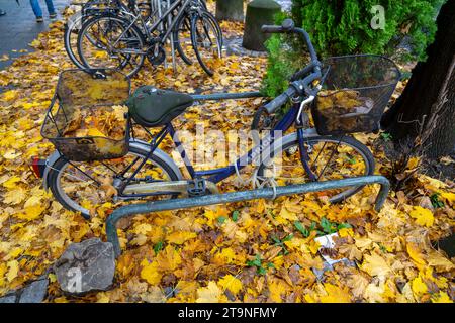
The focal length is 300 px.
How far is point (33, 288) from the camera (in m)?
2.27
